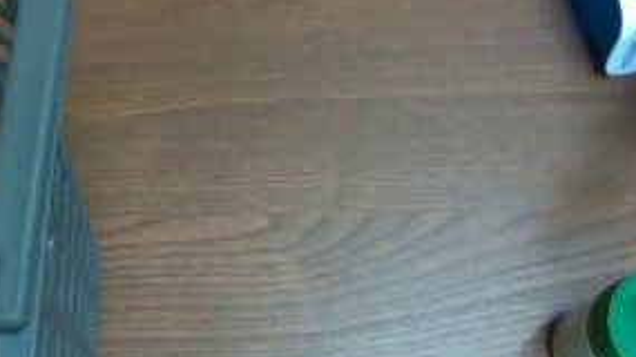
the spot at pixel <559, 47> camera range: 563 millimeters
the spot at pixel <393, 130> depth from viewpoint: 528 millimeters
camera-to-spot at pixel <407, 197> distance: 508 millimeters
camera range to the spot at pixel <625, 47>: 525 millimeters
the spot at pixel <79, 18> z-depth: 550 millimeters
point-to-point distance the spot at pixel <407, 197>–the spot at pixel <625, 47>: 186 millimeters
